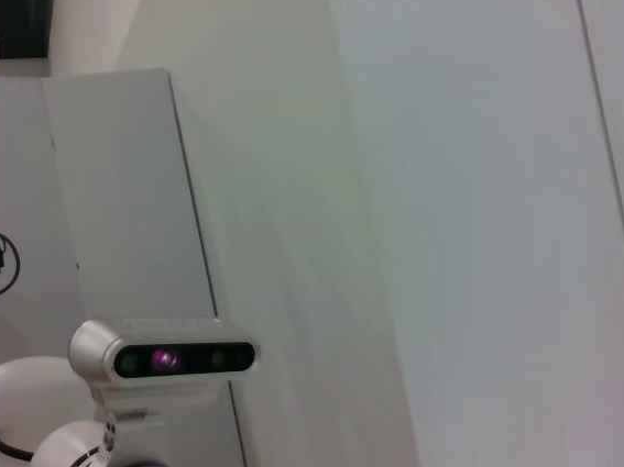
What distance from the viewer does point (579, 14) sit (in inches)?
19.36

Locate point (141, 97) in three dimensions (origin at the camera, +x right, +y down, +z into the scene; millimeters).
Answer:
(-456, -366, 1801)

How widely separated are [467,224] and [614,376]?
20.0 centimetres

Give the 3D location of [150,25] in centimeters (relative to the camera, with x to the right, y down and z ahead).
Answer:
(-45.8, -59.0, 190.6)

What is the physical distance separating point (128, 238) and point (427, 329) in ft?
3.827

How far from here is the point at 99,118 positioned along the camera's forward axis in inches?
70.08

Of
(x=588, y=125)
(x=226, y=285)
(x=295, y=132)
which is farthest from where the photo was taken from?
(x=226, y=285)

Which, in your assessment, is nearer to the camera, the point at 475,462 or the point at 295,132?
the point at 475,462

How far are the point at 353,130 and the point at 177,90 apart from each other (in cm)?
103.8

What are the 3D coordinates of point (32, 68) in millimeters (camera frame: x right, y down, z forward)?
(-1644, -974, 3994)

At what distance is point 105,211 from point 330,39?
37.70 inches

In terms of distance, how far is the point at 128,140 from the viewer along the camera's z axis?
1.781m

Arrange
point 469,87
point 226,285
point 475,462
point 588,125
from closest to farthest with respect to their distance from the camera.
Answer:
point 588,125
point 469,87
point 475,462
point 226,285

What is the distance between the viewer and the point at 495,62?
22.79 inches

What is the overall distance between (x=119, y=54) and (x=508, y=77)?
196.8 centimetres

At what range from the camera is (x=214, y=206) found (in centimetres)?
163.2

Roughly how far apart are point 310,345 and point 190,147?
723 millimetres

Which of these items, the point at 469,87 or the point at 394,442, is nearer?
the point at 469,87

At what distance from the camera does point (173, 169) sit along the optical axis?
70.28 inches

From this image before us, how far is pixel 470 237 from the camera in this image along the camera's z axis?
65.1 cm

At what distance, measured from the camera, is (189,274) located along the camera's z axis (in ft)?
5.763

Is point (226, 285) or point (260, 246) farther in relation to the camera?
point (226, 285)

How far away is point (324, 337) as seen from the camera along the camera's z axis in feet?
3.878
